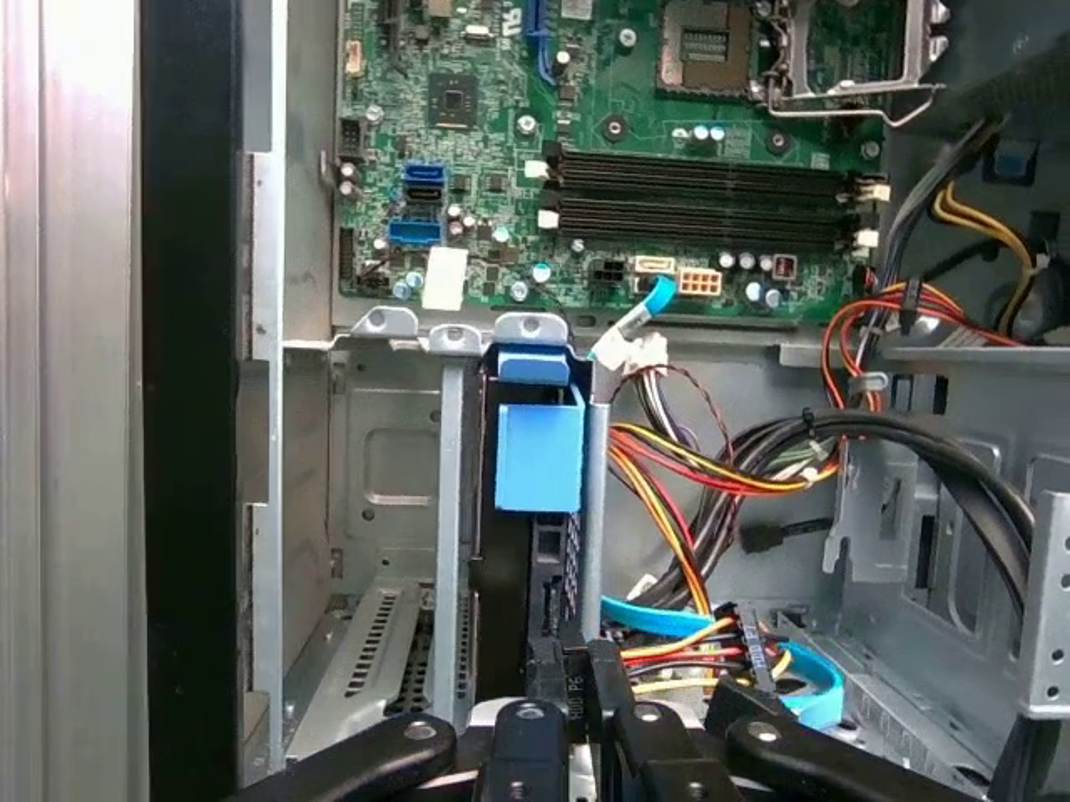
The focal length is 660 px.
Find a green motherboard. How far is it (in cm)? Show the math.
Pixel: (604, 154)
Edges: (338, 146), (879, 164)
Size in pixels = √((879 − 338)² + (164 − 146)²) = 541 px
Real size ≈ 24.0 cm
Depth = focal length × real size / size in pixels = 660 × 24.0 / 541 = 29.3 cm
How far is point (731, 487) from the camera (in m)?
0.26
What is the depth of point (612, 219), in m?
0.29
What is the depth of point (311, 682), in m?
0.23
